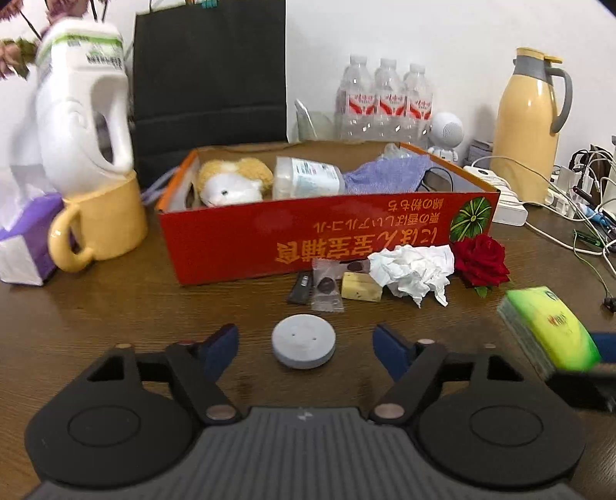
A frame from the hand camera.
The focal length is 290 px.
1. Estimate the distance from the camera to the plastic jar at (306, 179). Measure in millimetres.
It's about 322 mm away.
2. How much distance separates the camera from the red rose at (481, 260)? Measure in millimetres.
221 mm or so.
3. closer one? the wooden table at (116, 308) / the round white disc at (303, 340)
The nearer one is the round white disc.
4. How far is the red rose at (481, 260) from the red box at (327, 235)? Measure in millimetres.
Somewhere around 140 mm.
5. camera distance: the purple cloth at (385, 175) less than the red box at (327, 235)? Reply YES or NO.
NO
